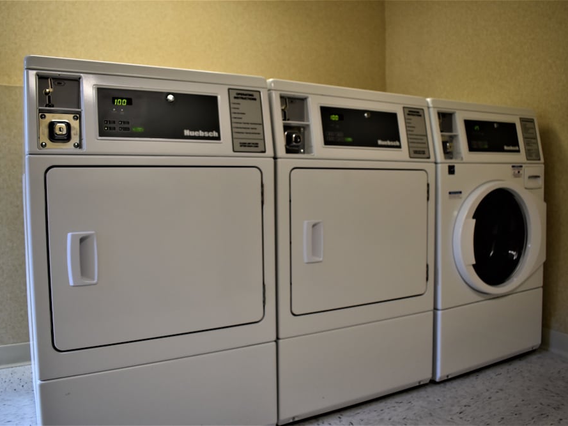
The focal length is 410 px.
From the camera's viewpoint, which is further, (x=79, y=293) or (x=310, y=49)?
(x=310, y=49)

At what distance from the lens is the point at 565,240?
93.3 inches

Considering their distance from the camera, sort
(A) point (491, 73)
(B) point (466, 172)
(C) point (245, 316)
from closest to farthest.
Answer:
(C) point (245, 316) < (B) point (466, 172) < (A) point (491, 73)

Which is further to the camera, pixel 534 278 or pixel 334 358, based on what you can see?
pixel 534 278

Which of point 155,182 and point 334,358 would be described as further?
point 334,358

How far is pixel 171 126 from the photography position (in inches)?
58.9

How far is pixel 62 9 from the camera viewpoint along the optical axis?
7.42 ft

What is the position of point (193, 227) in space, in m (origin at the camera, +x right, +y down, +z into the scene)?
(-0.33, 0.05, 1.51)

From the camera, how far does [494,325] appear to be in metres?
2.19

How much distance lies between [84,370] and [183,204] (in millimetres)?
651

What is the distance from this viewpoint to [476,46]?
2722 mm

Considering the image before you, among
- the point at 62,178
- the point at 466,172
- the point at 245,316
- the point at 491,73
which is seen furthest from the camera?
the point at 491,73

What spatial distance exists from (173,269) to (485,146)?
1.73 m

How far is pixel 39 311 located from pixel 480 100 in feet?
9.00

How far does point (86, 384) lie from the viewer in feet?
4.49

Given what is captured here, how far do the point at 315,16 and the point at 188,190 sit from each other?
7.17 ft

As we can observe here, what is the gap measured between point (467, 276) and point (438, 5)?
208cm

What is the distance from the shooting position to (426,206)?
1.99m

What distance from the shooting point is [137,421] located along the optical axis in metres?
1.44

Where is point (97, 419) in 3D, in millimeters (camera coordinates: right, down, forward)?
(-634, 701, 1385)

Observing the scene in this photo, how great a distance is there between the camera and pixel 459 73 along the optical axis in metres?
2.86

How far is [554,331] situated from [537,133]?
1176mm

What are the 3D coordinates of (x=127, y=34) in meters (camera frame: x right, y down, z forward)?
(-0.93, -1.06, 2.42)
